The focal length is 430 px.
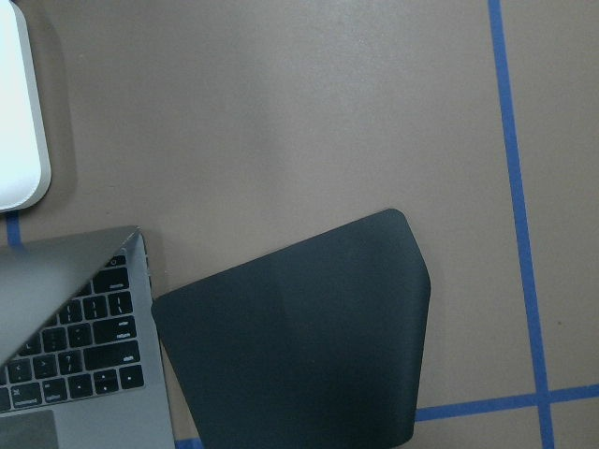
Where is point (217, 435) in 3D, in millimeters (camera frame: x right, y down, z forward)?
(-63, 163, 330)

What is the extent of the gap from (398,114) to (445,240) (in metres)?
0.107

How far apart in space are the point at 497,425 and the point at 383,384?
96 millimetres

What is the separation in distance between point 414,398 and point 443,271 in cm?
10.1

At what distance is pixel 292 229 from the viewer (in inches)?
13.30

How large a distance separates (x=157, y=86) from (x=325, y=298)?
21.1cm

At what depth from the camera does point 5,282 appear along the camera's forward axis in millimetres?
238

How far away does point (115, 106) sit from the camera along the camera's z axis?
33.5 cm

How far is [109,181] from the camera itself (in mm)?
334

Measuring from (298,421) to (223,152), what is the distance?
216 mm

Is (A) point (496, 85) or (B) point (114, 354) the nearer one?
(B) point (114, 354)

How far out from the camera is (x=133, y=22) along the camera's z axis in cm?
33.8

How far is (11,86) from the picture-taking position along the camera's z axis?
31.3 cm

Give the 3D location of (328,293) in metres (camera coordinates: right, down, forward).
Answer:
(0.023, 0.055, 0.336)

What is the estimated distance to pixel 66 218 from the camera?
0.332 metres

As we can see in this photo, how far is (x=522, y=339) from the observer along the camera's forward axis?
1.114ft

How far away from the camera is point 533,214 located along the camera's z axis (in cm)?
34.3

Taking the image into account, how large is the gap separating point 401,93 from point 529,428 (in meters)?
0.283

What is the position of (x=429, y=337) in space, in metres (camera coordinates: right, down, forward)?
(0.101, 0.090, 0.338)
